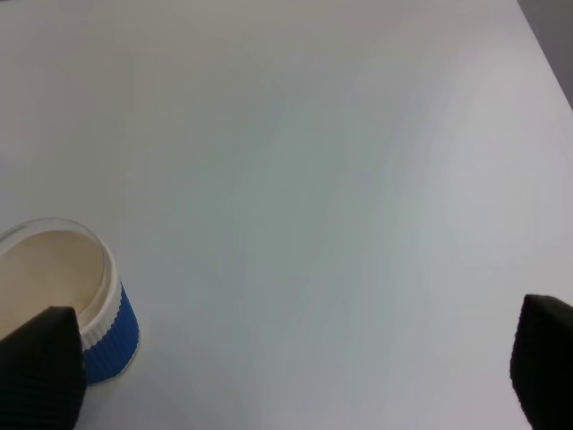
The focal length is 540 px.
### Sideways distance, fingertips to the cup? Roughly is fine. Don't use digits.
Left: one hundred twenty-eight millimetres

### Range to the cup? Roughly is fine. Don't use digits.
Two hundred ninety-six millimetres

